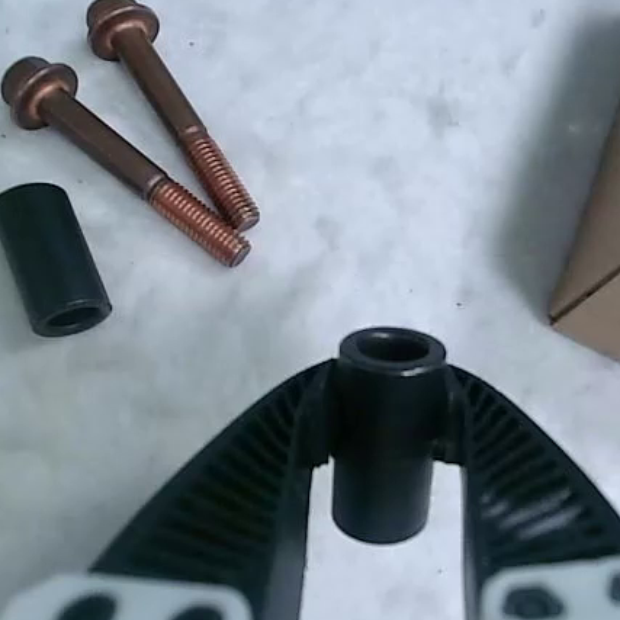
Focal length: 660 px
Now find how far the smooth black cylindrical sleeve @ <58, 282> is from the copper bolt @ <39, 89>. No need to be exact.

approx. 5 centimetres

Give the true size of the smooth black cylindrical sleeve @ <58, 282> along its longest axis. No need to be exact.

approx. 4 centimetres

